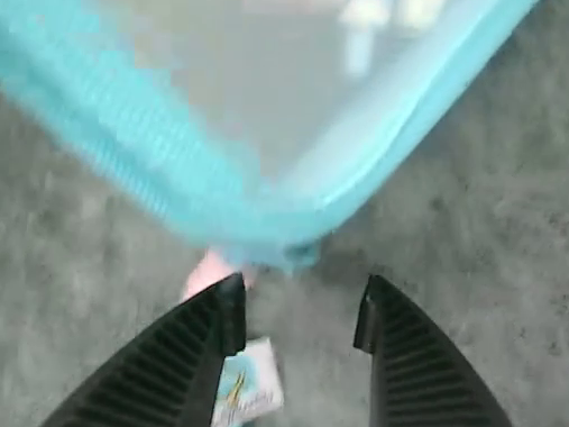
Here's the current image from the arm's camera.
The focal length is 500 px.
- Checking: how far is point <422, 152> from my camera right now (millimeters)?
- roughly 161 millimeters
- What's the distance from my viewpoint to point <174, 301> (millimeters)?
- roughly 164 millimeters
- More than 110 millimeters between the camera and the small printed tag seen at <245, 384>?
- yes
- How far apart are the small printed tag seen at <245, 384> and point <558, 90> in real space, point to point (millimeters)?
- roughly 140 millimeters
